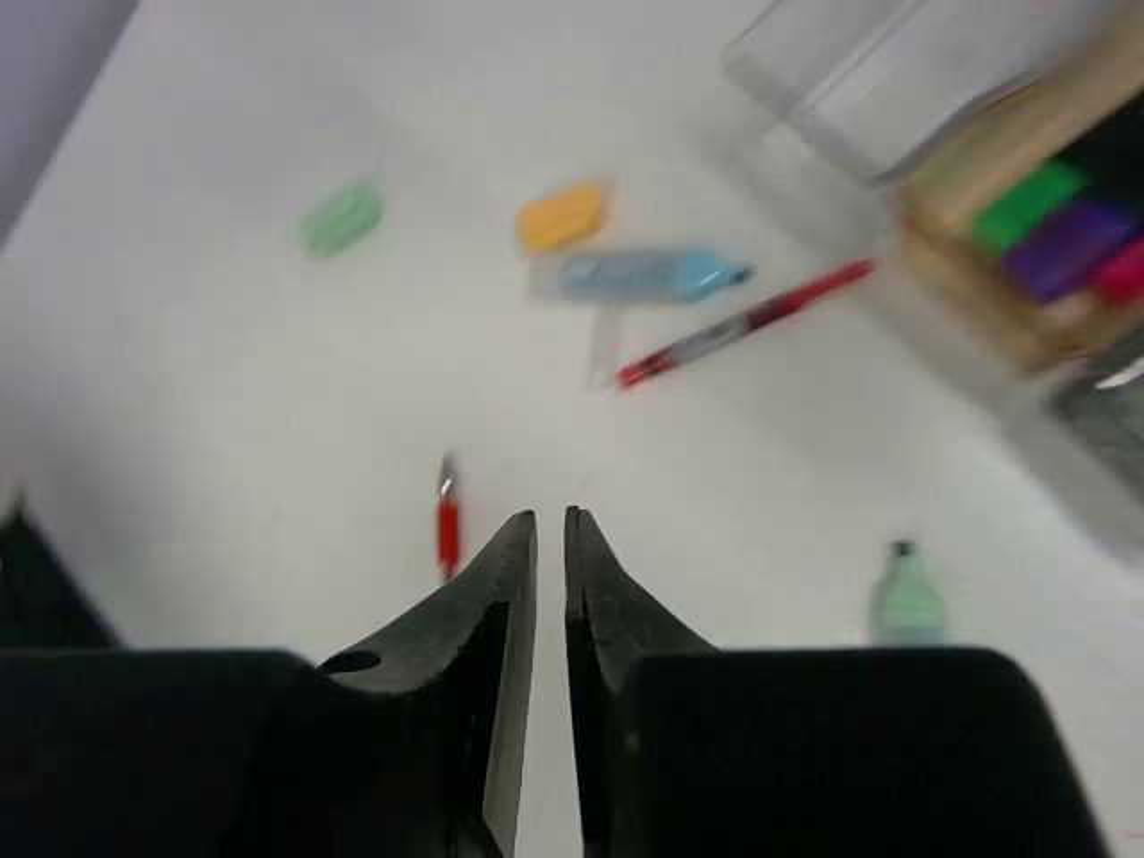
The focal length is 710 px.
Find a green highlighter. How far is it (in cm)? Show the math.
Location: (347, 215)
Edges: (306, 244), (380, 195)
Span in the image = √((380 − 306)² + (244 − 195)²) = 89 px
Real span ≈ 5.0 cm
Depth = focal length × real span ÷ span in the image = 710 × 5.0 ÷ 89 = 39.9 cm
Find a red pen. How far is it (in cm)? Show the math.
Location: (783, 304)
Edges: (617, 381), (876, 264)
Span in the image = √((876 − 617)² + (381 − 264)²) = 284 px
Real span ≈ 11.8 cm
Depth = focal length × real span ÷ span in the image = 710 × 11.8 ÷ 284 = 29.5 cm
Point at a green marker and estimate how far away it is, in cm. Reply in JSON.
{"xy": [907, 599], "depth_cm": 26.3}
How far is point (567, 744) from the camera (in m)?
0.317
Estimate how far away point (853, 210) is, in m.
0.294
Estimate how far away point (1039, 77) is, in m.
0.271
